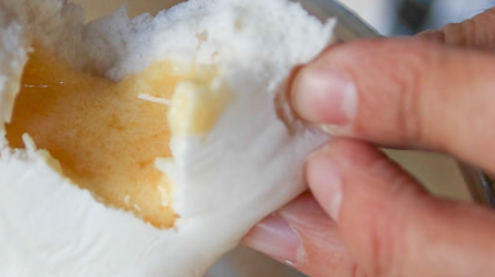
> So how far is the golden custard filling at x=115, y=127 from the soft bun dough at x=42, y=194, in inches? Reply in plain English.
Taking depth into account, the golden custard filling at x=115, y=127 and the soft bun dough at x=42, y=194 are 0.7 inches apart.
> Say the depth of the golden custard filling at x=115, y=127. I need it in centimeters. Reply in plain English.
The range from the camera to the golden custard filling at x=115, y=127 is 17.4 centimeters.
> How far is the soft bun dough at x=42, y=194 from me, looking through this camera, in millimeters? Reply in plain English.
Seen from the camera, the soft bun dough at x=42, y=194 lies at a depth of 165 millimeters.
